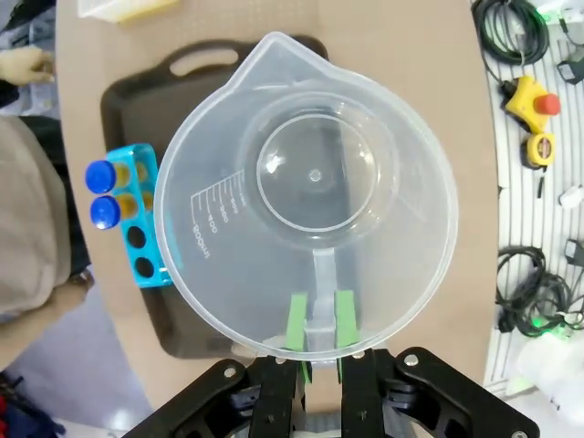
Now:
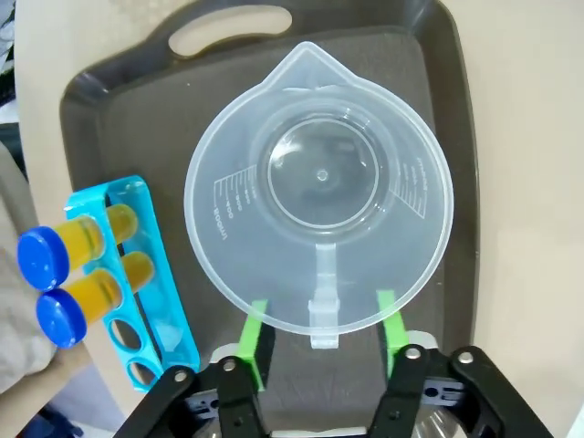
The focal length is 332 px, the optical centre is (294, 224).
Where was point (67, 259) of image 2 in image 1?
[116, 177]
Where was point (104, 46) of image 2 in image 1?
[127, 66]
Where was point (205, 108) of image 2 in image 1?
[190, 106]
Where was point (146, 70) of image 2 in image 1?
[156, 83]
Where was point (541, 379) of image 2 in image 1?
[436, 296]
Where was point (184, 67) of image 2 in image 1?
[179, 82]
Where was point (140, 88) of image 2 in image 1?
[152, 93]
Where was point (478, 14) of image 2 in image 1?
[352, 43]
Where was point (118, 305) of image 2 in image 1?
[135, 216]
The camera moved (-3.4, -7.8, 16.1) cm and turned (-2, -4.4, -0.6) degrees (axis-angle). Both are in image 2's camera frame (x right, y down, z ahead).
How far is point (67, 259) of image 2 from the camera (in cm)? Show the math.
In image 1: (116, 177)
Lens distortion: too large to triangulate
Depth by eye ≈ 14.6 cm
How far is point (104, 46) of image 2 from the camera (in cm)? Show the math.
In image 1: (127, 66)
Lens distortion: too large to triangulate
Depth by eye ≈ 21.2 cm
